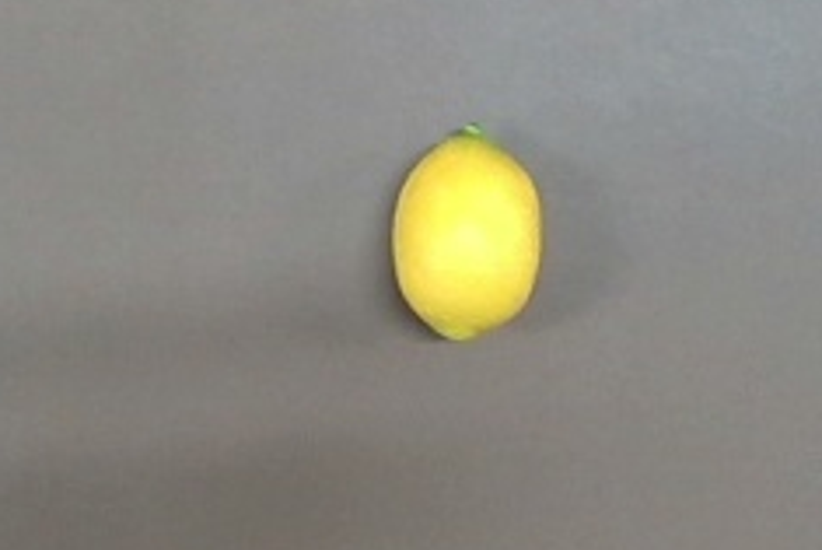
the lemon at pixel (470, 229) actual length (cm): 9
